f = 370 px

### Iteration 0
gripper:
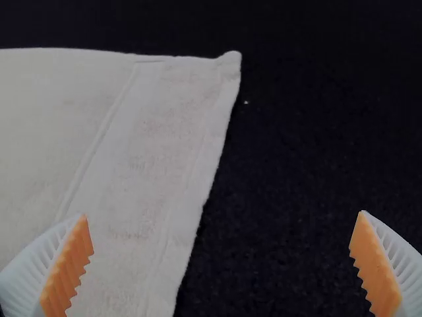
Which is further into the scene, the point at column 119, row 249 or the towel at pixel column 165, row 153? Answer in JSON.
{"result": "towel at pixel column 165, row 153"}

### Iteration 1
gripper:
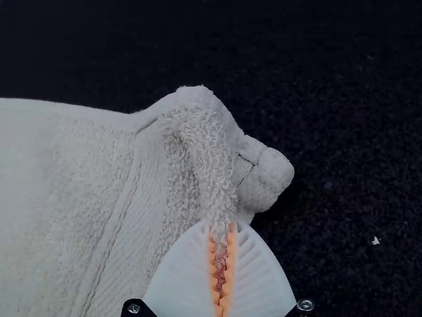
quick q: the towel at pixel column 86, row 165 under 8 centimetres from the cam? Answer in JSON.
{"result": false}
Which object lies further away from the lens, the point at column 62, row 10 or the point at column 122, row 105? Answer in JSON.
{"result": "point at column 62, row 10"}
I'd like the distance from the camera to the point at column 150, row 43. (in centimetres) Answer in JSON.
{"result_cm": 19.2}
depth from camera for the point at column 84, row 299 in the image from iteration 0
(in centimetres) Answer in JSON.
{"result_cm": 17.9}
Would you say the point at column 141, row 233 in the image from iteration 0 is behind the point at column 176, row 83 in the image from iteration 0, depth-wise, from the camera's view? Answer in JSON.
{"result": false}
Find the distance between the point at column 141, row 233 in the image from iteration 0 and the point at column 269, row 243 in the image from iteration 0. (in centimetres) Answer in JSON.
{"result_cm": 7.2}
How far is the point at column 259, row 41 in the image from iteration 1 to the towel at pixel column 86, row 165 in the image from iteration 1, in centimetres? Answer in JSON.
{"result_cm": 10.1}
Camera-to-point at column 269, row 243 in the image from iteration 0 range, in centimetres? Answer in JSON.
{"result_cm": 19.6}
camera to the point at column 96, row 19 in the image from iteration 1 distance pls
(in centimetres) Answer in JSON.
{"result_cm": 22.9}
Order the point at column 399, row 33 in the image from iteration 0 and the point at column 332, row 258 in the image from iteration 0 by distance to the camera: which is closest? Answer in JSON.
{"result": "point at column 332, row 258 in the image from iteration 0"}
